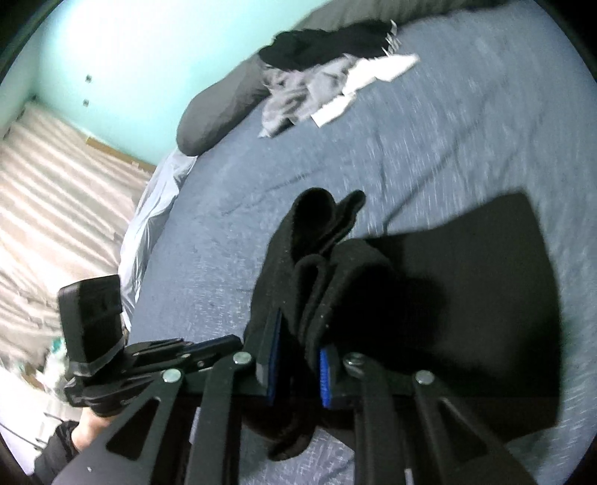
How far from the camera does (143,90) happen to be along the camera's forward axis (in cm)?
92.9

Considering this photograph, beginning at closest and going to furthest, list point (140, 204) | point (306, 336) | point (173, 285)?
point (306, 336), point (173, 285), point (140, 204)

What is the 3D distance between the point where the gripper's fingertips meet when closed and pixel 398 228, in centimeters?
17.0

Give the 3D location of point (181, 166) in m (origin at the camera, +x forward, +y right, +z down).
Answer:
(1.171, -0.682, -0.540)

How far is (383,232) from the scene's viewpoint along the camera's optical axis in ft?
0.81

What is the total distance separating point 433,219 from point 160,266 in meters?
0.91

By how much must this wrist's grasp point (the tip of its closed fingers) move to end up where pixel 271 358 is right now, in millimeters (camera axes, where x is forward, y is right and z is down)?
(-53, -10, -1)

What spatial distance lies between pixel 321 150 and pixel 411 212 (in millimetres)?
234

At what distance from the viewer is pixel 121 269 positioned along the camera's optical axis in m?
0.98

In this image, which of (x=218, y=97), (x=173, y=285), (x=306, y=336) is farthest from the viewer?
(x=218, y=97)

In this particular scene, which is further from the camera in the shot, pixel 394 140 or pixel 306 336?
pixel 394 140

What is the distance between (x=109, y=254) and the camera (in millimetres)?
1357

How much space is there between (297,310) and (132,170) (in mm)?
2177

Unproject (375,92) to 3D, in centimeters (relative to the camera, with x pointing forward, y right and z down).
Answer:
(36.2, 16.0, -33.6)

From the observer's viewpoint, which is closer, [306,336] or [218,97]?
[306,336]

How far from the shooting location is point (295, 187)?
398mm

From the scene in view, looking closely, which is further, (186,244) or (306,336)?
(186,244)

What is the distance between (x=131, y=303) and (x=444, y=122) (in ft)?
4.26

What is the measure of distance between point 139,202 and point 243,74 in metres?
1.19

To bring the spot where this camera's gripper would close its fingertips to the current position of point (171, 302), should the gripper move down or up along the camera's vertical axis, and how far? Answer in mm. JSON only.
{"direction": "down", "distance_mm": 92}

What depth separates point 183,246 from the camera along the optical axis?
0.70 m

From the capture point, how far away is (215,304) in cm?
43.4

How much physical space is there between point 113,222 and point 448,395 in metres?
2.07

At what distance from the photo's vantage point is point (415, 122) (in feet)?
0.88

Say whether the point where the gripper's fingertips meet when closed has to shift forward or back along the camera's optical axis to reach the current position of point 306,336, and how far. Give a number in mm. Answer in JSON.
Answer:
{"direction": "back", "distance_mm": 34}

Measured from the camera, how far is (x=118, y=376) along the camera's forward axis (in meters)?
0.12

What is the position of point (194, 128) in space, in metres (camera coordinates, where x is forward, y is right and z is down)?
(0.948, -0.515, -0.648)
